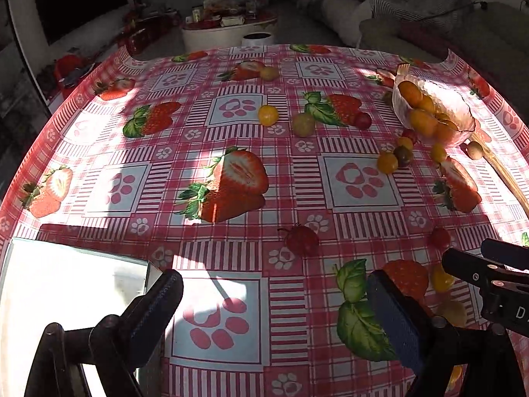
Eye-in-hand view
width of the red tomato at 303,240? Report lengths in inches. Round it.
The red tomato at 303,240: about 1 in.
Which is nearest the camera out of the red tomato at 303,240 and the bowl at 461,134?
The red tomato is closer.
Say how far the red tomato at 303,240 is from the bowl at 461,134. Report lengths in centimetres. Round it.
approx 22 cm
